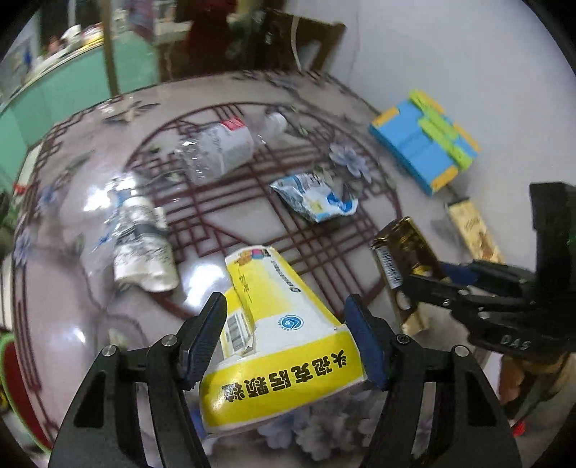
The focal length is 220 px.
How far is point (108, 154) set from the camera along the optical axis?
0.872 ft

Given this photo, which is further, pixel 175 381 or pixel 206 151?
pixel 206 151

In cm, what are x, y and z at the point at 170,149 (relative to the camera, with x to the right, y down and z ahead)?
(-17.7, -13.5, 29.2)

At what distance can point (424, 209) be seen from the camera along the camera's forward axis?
1.151 feet

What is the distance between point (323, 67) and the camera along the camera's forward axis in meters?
0.60

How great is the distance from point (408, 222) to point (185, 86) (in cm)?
54.8

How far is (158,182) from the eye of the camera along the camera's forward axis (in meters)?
0.26

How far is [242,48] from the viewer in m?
0.80

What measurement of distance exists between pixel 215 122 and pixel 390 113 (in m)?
0.38

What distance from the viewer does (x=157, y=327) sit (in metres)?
0.18

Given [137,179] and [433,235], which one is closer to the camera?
[137,179]

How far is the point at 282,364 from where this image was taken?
0.249ft

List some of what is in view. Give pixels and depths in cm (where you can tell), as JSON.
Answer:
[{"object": "pack", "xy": [403, 259], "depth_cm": 16.0}, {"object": "crumpled blue-white wrapper", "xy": [313, 196], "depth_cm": 27.6}, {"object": "clear plastic bottle", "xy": [220, 148]}, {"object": "round table", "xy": [72, 306]}, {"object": "yellow booklet", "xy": [475, 230]}]

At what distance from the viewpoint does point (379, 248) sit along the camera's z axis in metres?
0.17

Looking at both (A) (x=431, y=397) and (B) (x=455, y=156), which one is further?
(B) (x=455, y=156)

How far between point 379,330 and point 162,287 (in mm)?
193

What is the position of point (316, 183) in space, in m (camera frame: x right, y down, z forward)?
(0.044, -0.072, 0.290)

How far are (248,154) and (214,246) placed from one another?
0.13 m
